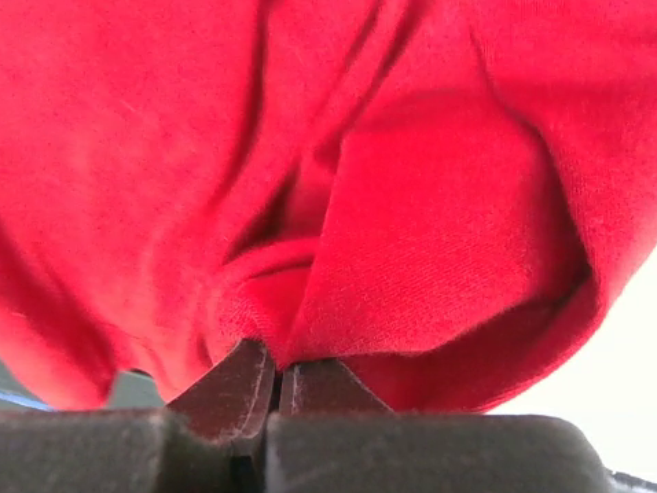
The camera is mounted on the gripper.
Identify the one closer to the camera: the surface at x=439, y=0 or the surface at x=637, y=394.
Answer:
the surface at x=439, y=0
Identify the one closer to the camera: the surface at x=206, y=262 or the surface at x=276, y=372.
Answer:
the surface at x=276, y=372
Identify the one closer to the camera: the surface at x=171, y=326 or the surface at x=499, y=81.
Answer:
the surface at x=499, y=81
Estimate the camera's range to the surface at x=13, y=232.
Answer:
approximately 217 millimeters
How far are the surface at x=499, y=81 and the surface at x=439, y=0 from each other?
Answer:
approximately 27 millimeters
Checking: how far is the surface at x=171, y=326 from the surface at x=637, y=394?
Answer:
approximately 209 millimeters
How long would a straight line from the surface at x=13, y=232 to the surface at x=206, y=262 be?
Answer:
approximately 89 millimeters
